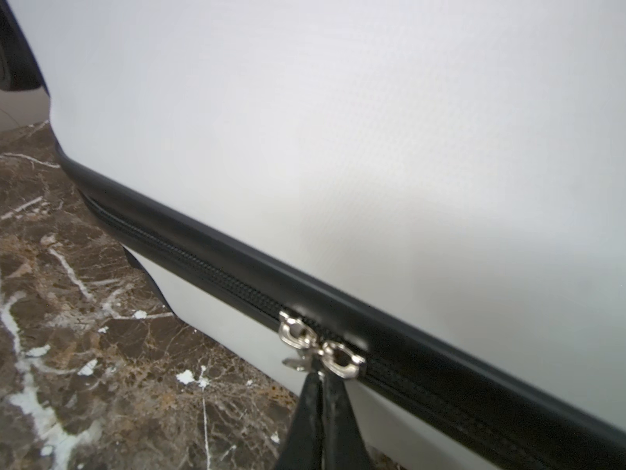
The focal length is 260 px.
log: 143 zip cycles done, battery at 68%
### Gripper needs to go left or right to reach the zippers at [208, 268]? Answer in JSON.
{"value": "left"}

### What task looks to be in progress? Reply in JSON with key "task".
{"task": "working the zipper on a white case with black trim"}

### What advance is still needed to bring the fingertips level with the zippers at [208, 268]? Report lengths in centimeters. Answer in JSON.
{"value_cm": 1.4}

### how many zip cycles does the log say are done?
The log says 143 zip cycles are done.

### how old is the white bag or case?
can't tell from the photo

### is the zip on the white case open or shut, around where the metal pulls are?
looks shut

